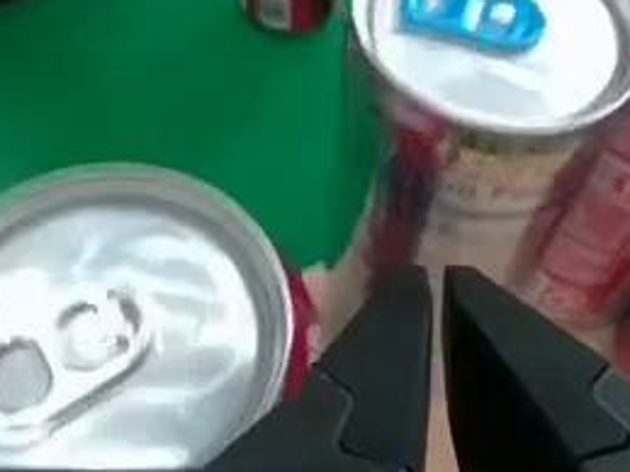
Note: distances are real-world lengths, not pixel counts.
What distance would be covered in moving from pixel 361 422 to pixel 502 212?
0.081m

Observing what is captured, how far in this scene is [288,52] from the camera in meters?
0.481

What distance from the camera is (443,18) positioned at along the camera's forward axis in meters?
0.129

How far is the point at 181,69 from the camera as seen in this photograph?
47.2 cm

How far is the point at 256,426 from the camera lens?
2.58 inches

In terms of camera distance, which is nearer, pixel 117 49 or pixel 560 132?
pixel 560 132

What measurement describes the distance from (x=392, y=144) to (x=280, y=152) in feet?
1.048

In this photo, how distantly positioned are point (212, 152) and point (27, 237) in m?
0.333

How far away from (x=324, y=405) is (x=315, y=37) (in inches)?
17.35

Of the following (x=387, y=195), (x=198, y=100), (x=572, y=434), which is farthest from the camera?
(x=198, y=100)

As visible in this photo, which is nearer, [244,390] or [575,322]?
[244,390]

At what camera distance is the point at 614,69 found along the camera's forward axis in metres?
0.127

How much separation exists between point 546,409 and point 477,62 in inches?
2.94

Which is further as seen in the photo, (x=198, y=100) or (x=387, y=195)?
(x=198, y=100)

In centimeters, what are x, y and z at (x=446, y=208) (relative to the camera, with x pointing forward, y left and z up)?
(13.9, -2.3, 0.5)

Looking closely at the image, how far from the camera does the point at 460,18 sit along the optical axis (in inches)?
5.09

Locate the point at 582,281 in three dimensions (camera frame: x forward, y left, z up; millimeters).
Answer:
(214, -74, -12)

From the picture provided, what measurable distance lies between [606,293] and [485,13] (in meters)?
0.115

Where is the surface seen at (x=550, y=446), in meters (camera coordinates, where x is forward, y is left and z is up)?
(0.063, -0.019, -0.017)

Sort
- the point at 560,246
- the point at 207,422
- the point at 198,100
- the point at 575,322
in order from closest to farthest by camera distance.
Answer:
1. the point at 207,422
2. the point at 560,246
3. the point at 575,322
4. the point at 198,100

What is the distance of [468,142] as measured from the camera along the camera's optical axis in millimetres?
122

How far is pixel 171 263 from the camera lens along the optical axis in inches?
4.52

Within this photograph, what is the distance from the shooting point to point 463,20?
0.129 metres
